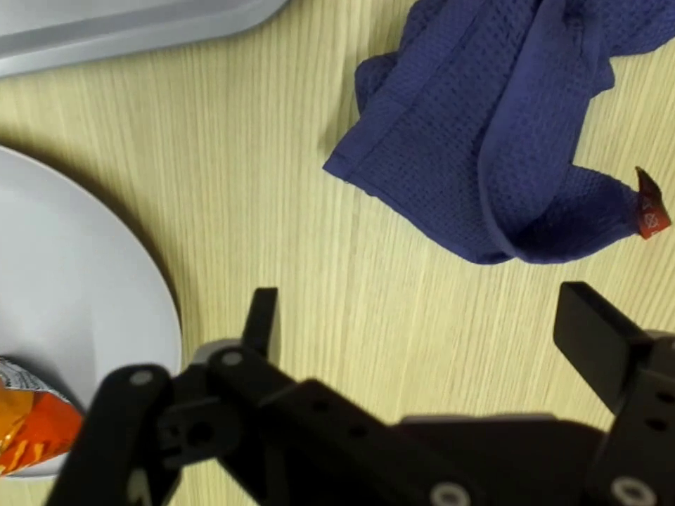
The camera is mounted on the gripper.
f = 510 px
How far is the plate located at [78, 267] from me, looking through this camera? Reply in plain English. About 32.8 cm.
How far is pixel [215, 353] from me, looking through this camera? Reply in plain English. About 11.4 cm.
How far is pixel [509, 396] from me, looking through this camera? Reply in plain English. About 39.2 cm.
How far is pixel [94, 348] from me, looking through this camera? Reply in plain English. About 35.5 cm.
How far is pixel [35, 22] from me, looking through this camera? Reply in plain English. About 26.7 cm.
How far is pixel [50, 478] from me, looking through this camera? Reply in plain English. About 39.3 cm.
